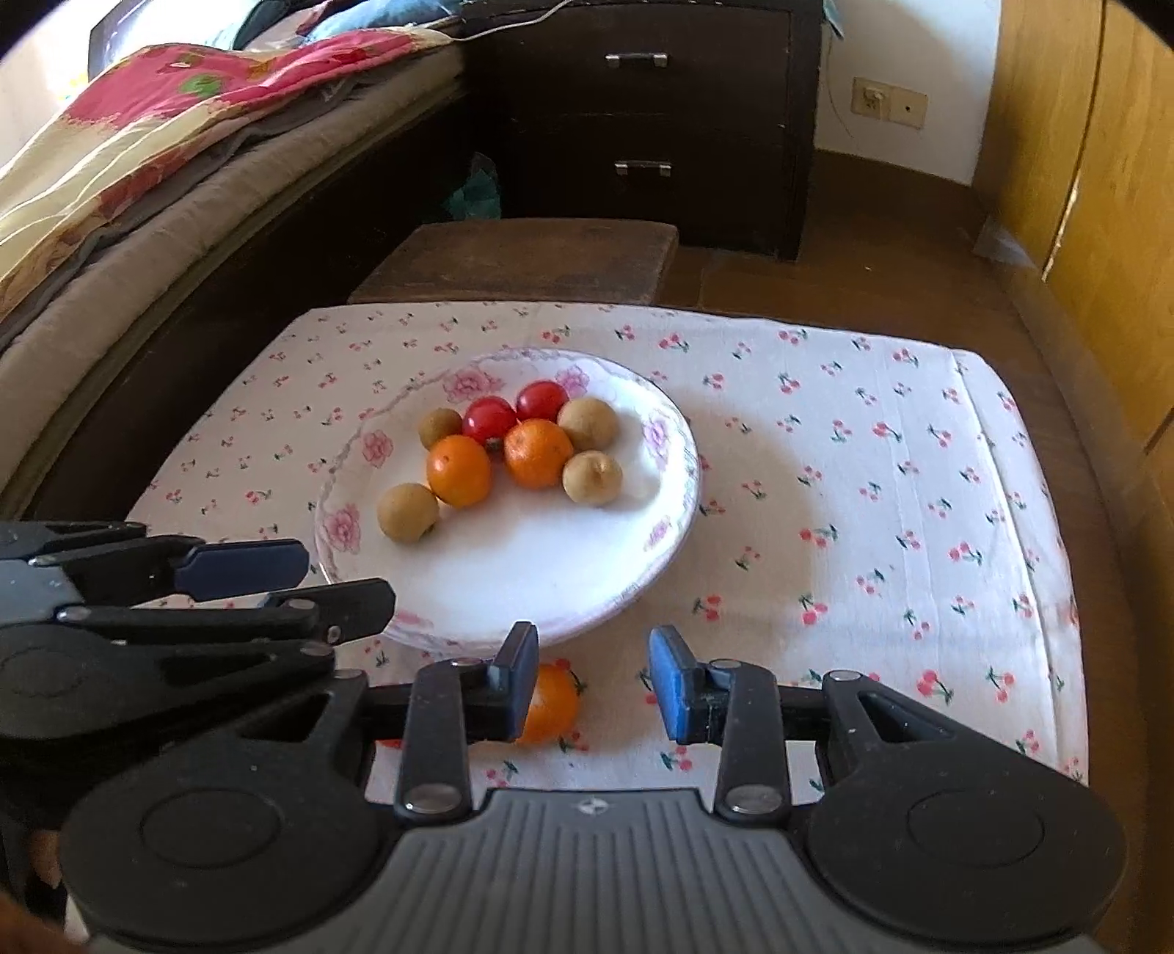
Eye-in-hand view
the on-screen vertical direction for getting the dark drawer chest to the red tomato at (540, 398) is down
The horizontal direction the dark drawer chest must move in the image to reach the cherry-print cloth at (874, 528) is right.
direction to move the red tomato at (540, 398) to reach the cherry-print cloth at (874, 528), left or right: right
